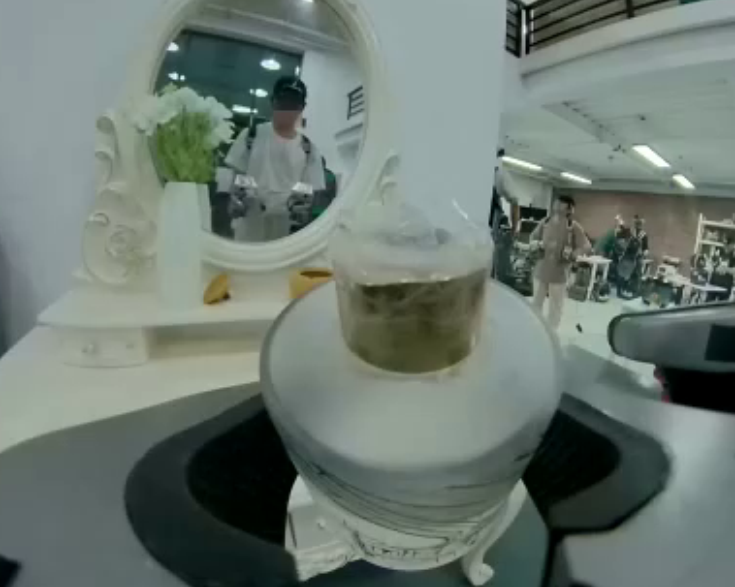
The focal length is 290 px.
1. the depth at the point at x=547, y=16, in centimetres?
Approx. 189.1 centimetres
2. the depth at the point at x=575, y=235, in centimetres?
Approx. 233.3 centimetres
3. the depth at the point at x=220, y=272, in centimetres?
Approx. 54.6 centimetres
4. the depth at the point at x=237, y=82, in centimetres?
Approx. 48.0 centimetres
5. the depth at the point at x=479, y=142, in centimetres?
Approx. 72.7 centimetres
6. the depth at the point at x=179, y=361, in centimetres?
Approx. 48.2 centimetres
